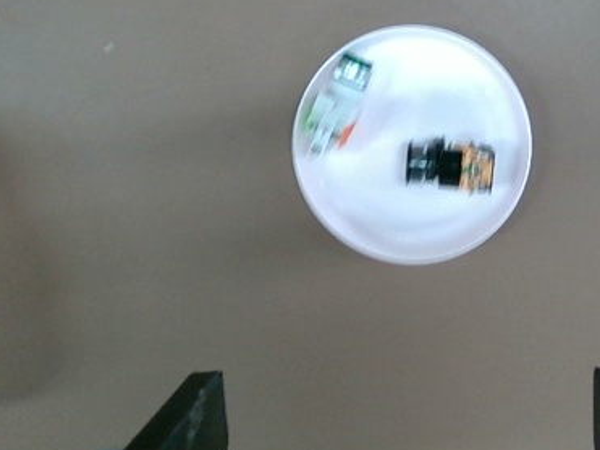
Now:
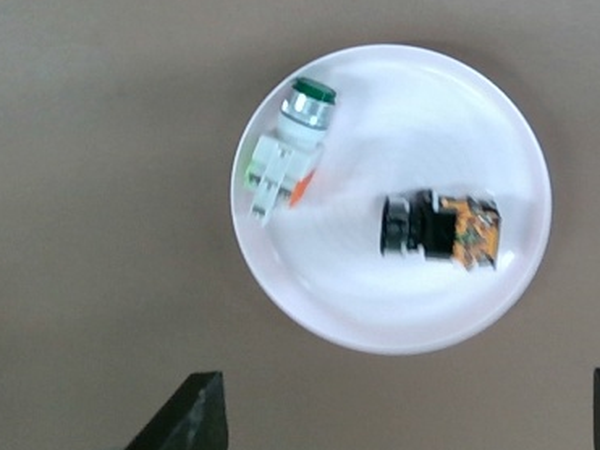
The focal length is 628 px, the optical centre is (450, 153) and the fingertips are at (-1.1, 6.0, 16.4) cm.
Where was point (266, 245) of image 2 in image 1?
[318, 177]
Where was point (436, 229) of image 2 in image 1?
[448, 162]
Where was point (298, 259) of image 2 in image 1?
[340, 189]
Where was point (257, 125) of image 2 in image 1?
[314, 88]
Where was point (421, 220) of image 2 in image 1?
[436, 157]
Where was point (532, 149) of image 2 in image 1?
[518, 106]
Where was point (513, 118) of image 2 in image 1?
[504, 83]
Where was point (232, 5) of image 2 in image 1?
[294, 1]
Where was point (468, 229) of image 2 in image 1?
[470, 163]
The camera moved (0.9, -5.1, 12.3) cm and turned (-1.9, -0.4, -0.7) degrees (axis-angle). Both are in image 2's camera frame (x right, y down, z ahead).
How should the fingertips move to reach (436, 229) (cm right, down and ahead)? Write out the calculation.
In image 1: (448, 162)
Lens distortion: small
Without the rotation = (448, 162) rotated by (1.9, 0.4, 0.7) degrees = (452, 141)
Disparity in y = 141 - 229 = -88 px
Pixels from centre = 141 - 153 = -12 px
Depth = (focal length · move down - pixels from centre · move ahead) / disparity = (628 · (-5.1) - (-12) · 12.3) / (-88) = (-3202.8 - (-147.6)) / (-88) = -3055.2 / (-88) = 34.7 cm
Right of the camera = (x - centre x) · depth / focal length = (436 - 450) · 34.7 / 628 = -0.8 cm
Down from the camera = (y - centre y) · depth / focal length = (229 - 153) · 34.7 / 628 = 4.2 cm
From the fingertips = (right, down, depth) - fingertips = (-0.8, 4.2, 34.7) - (-1.1, 6.0, 16.4) = (0.3, -1.8, 18.3) cm
Would closing now pinch that exact spot? no
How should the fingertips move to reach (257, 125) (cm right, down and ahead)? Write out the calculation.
In image 1: (314, 88)
Lens distortion: small
Without the rotation = (314, 88) rotated by (1.9, 0.4, 0.7) degrees = (319, 65)
Disparity in x = 319 - 257 = 62 px
Pixels from centre = 319 - 450 = -131 px
Depth = (focal length · move right - pixels from centre · move ahead) / disparity = (628 · 0.9 - (-131) · 12.3) / 62 = (565.2 - (-1611.3)) / 62 = 2176.5 / 62 = 35.1 cm
Right of the camera = (x - centre x) · depth / focal length = (257 - 450) · 35.1 / 628 = -10.8 cm
Down from the camera = (y - centre y) · depth / focal length = (125 - 153) · 35.1 / 628 = -1.6 cm
From the fingertips = (right, down, depth) - fingertips = (-10.8, -1.6, 35.1) - (-1.1, 6.0, 16.4) = (-9.7, -7.6, 18.7) cm
Would closing now pinch that exact spot? no
